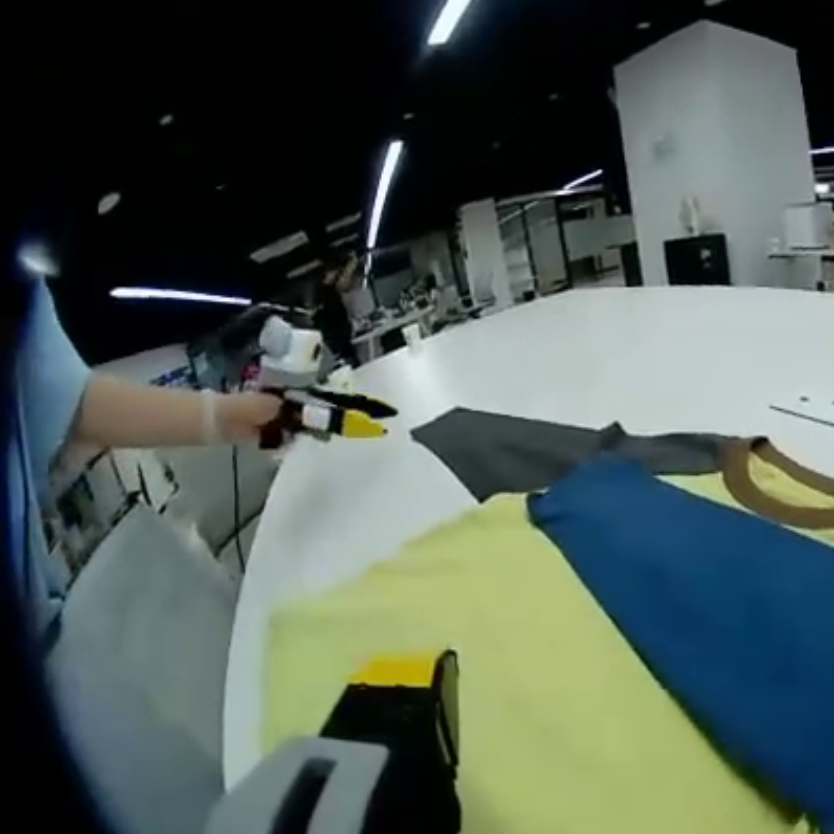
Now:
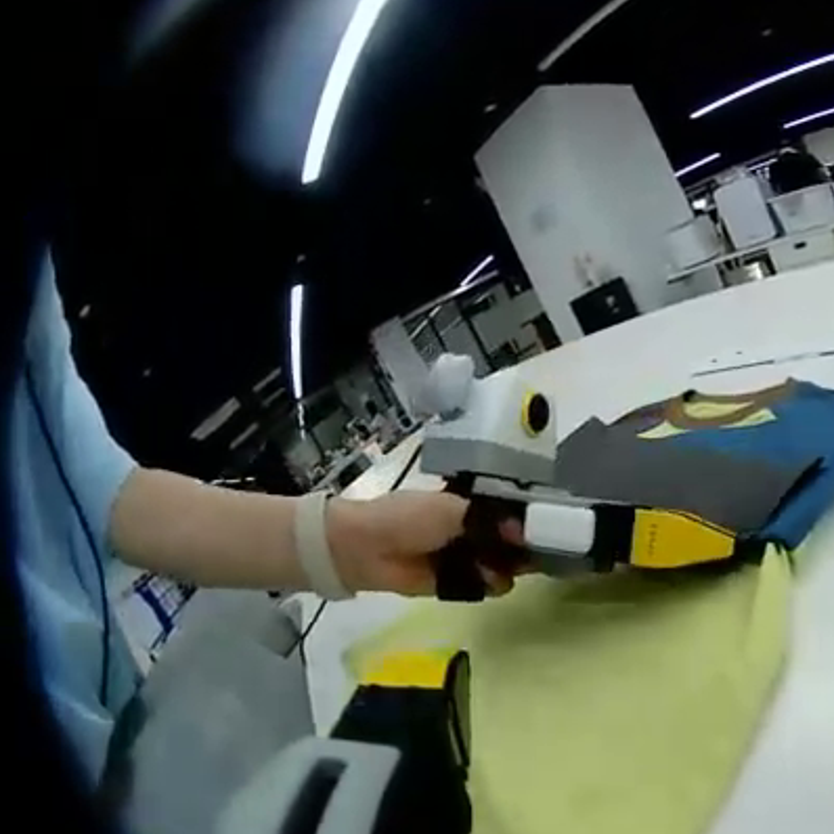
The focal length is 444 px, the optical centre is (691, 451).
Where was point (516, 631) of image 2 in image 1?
hidden
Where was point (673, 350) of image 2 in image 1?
[754, 354]
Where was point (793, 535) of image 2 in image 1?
[831, 817]
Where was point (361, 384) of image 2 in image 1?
[435, 252]
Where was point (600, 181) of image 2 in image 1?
[733, 132]
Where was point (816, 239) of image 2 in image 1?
out of view
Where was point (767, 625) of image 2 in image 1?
out of view
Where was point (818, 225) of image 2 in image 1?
out of view
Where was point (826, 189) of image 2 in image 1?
out of view
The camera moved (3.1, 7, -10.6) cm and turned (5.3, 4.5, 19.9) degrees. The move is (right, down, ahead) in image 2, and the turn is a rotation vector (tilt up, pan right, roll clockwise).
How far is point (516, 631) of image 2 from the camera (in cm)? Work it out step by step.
In image 1: hidden, so can't triangulate
Depth ~ 23.6 cm
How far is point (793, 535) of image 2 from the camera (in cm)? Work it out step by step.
In image 1: (831, 817)
Lens distortion: too large to triangulate
Depth ~ 20.5 cm
